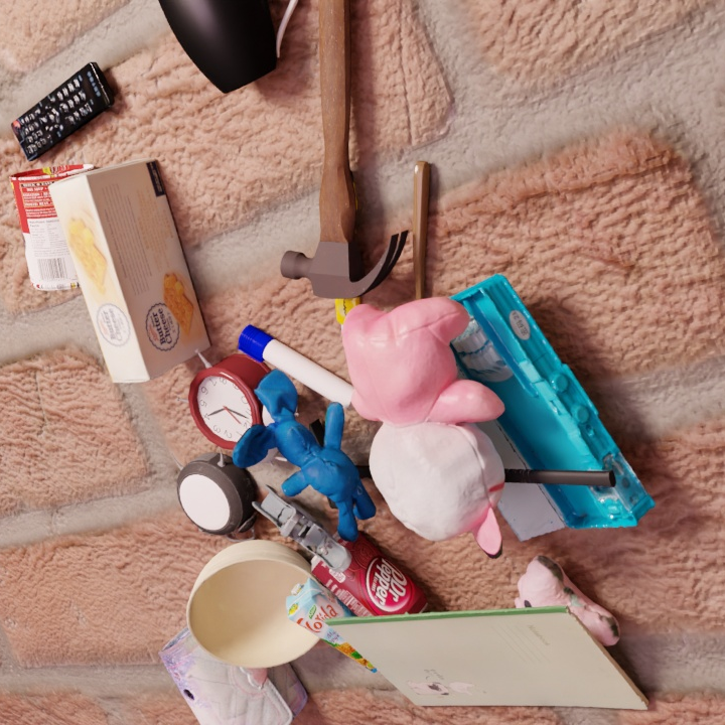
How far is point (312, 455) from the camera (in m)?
0.835
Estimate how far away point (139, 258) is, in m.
0.899
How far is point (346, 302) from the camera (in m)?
0.839
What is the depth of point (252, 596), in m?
0.961
